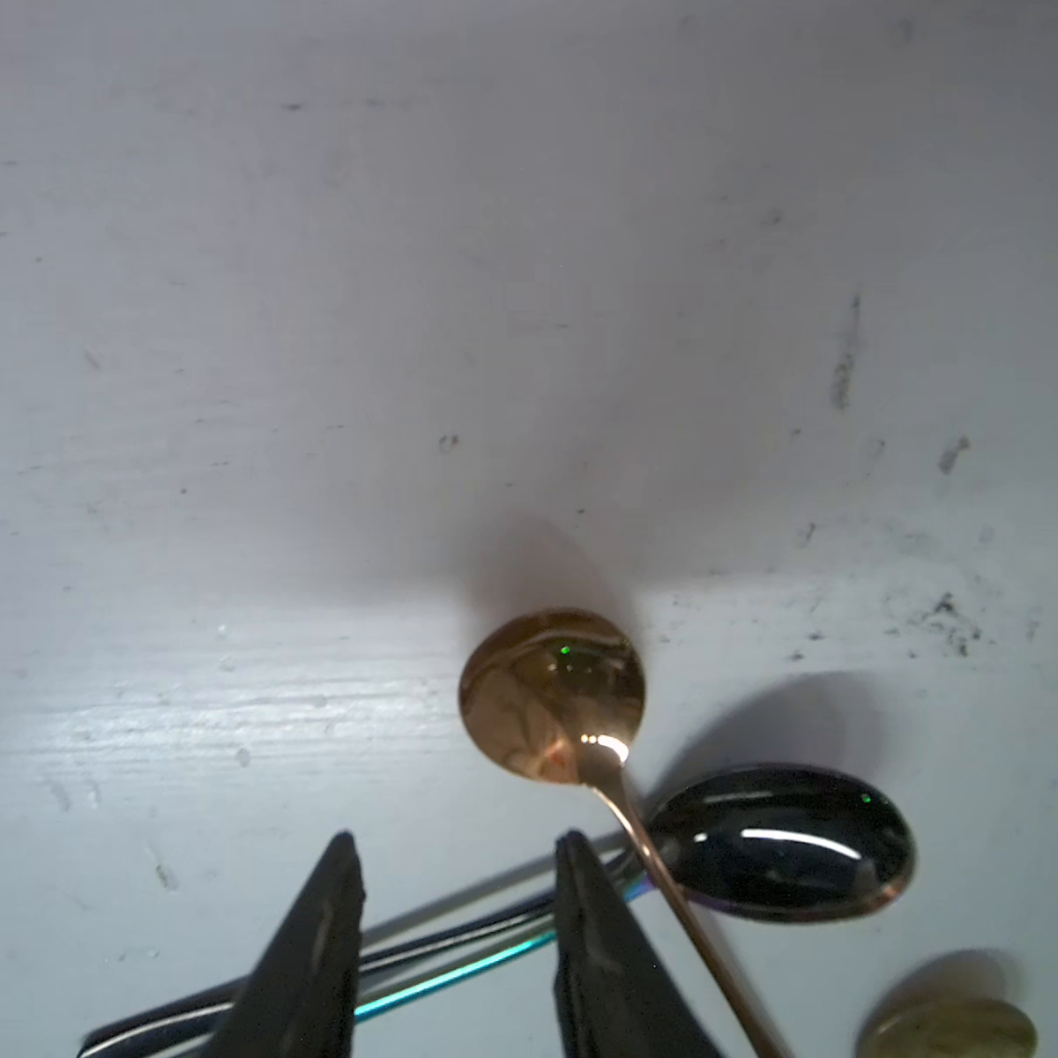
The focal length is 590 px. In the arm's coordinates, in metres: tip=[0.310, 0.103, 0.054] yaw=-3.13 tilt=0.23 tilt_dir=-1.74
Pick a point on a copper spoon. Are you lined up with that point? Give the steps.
Copper spoon: pixel (554, 703)
Spot straight below the gripper: (442, 715)
Error right in the image: about 0.023 m
Error up in the image: about 0.009 m
Image right, in the arm's axes = (cos(yaw), sin(yaw)) = (cos(-3.13), sin(-3.13)) = (-1.000, -0.012)
Image up, in the arm's axes = (-sin(yaw), cos(yaw)) = (0.012, -1.000)
Move = error right * image right + error up * image up = 0.023 * (-1.000, -0.012) + 0.009 * (0.012, -1.000) = (-0.023, -0.009) m
New position = tip + move = (0.310, 0.103) + (-0.023, -0.009) = (0.287, 0.094) m
Distance to move = sqrt((-0.023)^2 + (-0.009)^2) = 0.025 m
Lined up (within 0.02 m)? 0.025 >= 0.02, so no
